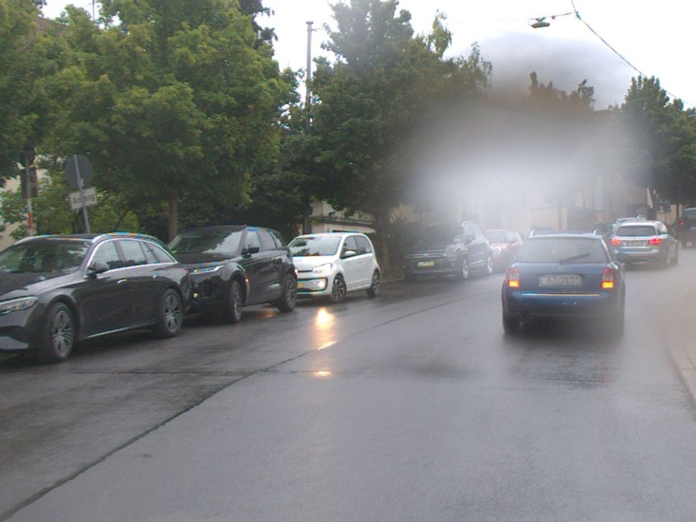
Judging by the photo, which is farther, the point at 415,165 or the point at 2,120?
the point at 415,165

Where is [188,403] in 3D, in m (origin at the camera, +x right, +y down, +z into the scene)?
(-1.39, 1.19, 9.33)

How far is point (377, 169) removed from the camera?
30.9 meters

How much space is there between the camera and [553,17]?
3040 cm

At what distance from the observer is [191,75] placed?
846 inches

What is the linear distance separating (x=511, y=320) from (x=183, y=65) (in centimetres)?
971

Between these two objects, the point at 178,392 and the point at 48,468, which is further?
the point at 178,392

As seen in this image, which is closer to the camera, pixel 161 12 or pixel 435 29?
pixel 161 12

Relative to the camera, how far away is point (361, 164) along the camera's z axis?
31.9 m

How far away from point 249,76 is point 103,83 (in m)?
3.13

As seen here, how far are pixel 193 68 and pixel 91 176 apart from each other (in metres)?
2.95

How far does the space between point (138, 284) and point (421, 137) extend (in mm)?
19310

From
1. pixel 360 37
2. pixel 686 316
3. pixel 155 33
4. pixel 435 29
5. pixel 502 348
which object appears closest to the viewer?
pixel 502 348

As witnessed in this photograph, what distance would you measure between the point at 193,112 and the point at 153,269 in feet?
19.2

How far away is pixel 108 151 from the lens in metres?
20.7

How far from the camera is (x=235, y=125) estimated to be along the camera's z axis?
866 inches

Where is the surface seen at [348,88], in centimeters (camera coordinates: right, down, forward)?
(3, -494, 3163)

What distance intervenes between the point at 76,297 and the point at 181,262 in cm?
348

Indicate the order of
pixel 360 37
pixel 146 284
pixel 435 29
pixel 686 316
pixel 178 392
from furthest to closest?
pixel 435 29
pixel 360 37
pixel 686 316
pixel 146 284
pixel 178 392

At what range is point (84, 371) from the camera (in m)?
11.8

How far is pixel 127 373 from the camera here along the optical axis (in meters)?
11.4

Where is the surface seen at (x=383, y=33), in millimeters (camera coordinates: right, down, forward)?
(1107, -6709, 32466)

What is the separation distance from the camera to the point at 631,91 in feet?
238
